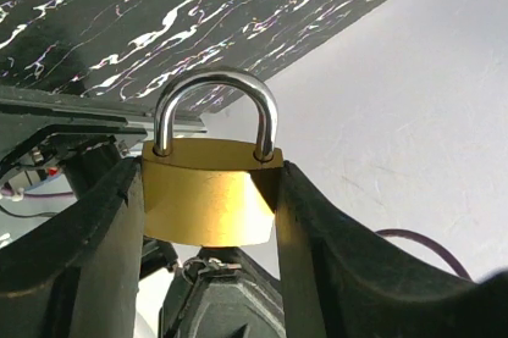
the brass padlock at (206, 177) width:
0.039m
3D distance between the brass padlock at (206, 177) and the silver shackle at (221, 76):
0.026m
distance camera to the silver shackle at (221, 76):
0.132m
